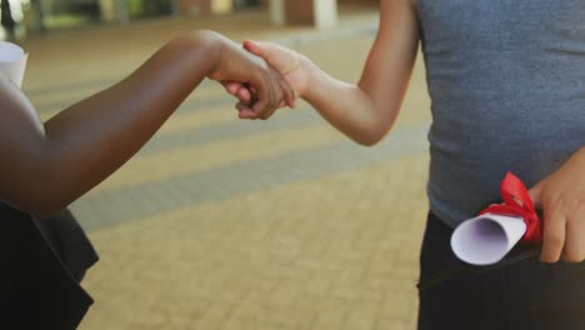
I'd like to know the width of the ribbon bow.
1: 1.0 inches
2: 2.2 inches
2: 2.2 inches

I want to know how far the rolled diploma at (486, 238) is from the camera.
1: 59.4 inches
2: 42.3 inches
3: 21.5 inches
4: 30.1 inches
2: 42.3 inches

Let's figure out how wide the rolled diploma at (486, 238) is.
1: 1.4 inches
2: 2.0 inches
2: 2.0 inches

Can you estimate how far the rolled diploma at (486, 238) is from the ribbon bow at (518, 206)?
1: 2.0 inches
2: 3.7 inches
1: 2.0 inches

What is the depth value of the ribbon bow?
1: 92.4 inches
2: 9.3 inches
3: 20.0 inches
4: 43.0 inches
4: 43.0 inches

